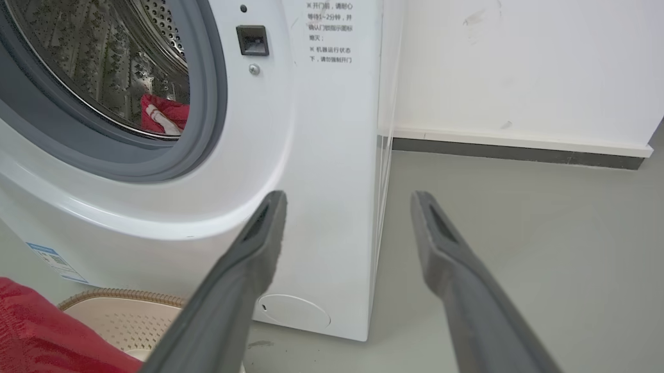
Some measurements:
<question>Distance of the dark skirting located at (513, 151) from the lens?</question>
<answer>about 866 millimetres</answer>
<question>What's the distance to point (365, 102) from the camera position?</question>
<answer>about 236 millimetres</answer>
<question>For point (94, 11) and point (19, 63), which is farther from the camera?</question>
<answer>point (94, 11)</answer>
<question>Distance to point (629, 93) exceeds distance to point (58, 56) by how much?</question>
<answer>about 186 millimetres</answer>
<question>Please estimate how far the dark skirting located at (513, 151) lies from point (58, 56).</question>
<answer>about 1031 millimetres</answer>
<question>Give me the range from the camera to point (354, 61).</question>
<answer>about 218 millimetres</answer>
<question>I need to know: is point (190, 278) over 200 millimetres from the camera? (yes/no)</question>
<answer>yes</answer>
<question>Next, the distance between point (19, 63) and point (365, 102).</question>
<answer>about 456 millimetres</answer>
